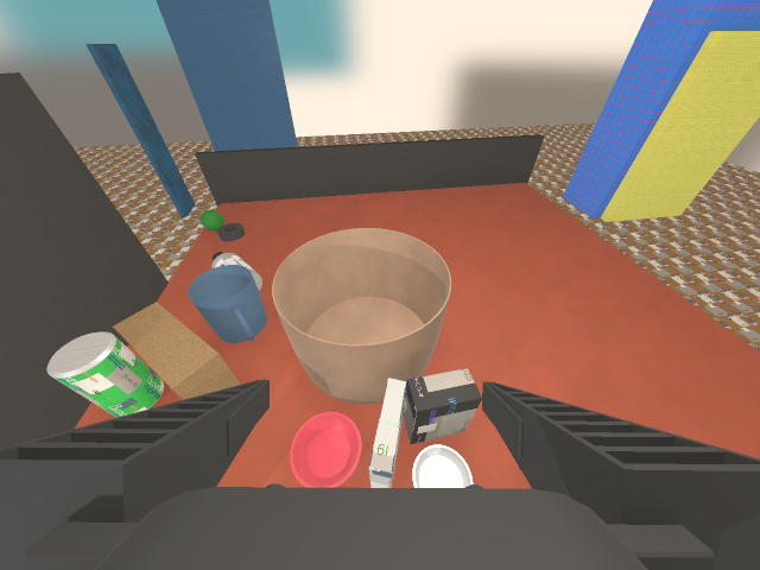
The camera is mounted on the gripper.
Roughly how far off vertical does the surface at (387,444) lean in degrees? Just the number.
90
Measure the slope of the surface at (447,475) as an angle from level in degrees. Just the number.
0
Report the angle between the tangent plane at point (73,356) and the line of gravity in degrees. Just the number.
90
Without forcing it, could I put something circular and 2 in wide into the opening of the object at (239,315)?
yes
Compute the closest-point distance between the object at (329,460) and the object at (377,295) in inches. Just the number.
1
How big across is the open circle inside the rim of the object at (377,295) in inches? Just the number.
9
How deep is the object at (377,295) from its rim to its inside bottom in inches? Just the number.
6
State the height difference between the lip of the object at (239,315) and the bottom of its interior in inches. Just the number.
4
